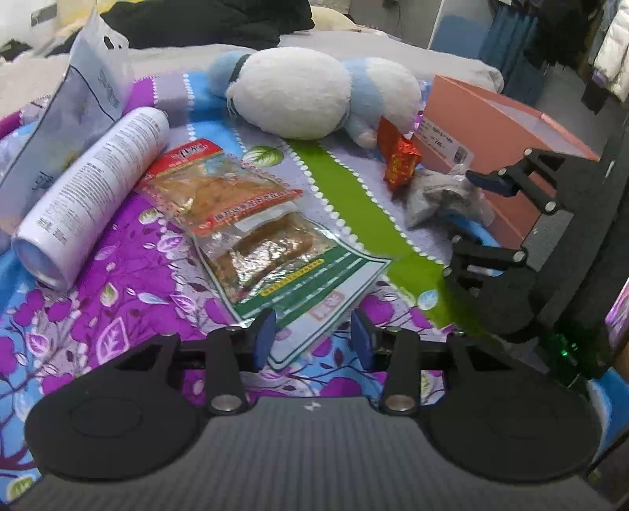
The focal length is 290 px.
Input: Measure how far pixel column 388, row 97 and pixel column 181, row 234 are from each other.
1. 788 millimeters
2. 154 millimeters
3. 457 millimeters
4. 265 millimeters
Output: 4
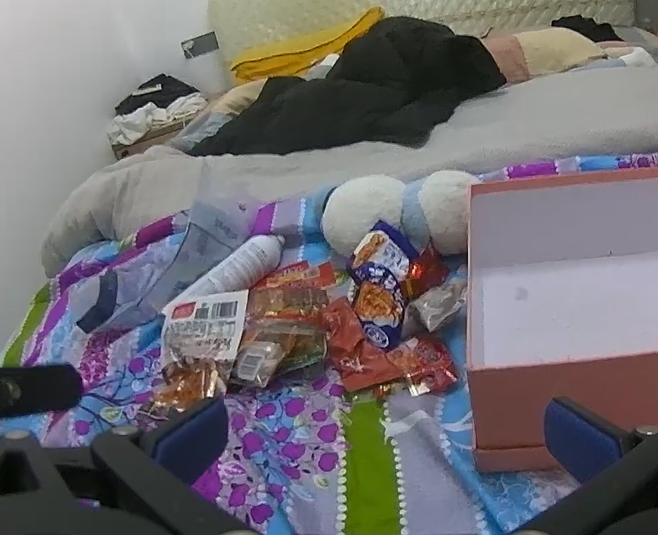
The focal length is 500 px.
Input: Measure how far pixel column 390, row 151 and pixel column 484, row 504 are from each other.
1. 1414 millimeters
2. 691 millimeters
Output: 2
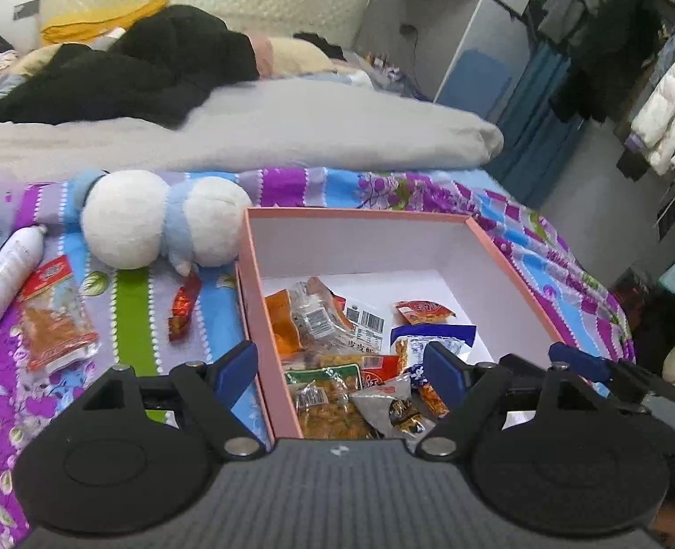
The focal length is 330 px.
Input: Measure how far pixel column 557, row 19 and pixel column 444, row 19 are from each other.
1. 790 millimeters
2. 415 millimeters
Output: 1
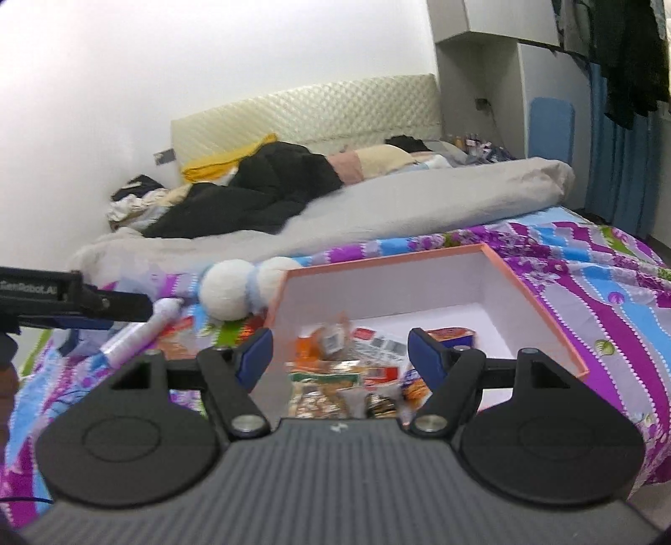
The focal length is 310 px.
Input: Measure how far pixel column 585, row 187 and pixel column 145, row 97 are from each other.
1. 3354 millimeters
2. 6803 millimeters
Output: 1
